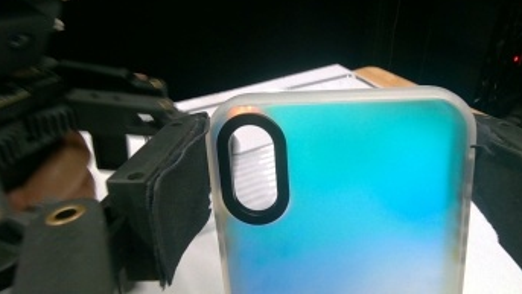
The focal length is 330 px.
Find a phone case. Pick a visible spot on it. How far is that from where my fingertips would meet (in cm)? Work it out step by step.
Where the fingertips would meet: pixel (331, 130), depth ~ 11.2 cm
Phone case: pixel (358, 229), depth ~ 8.9 cm
Forward = object depth - fingertip depth = 8.9 - 11.2 = -2.3 cm
Right of the fingertips ~ 0.6 cm
Down from the fingertips ~ 2.5 cm
Distance = sqrt(forward**2 + right**2 + down**2) = sqrt((-2.3)**2 + 0.6**2 + 2.5**2) = 3.4 cm
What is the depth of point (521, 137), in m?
0.075
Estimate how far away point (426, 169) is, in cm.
8.6
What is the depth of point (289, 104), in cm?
8.3
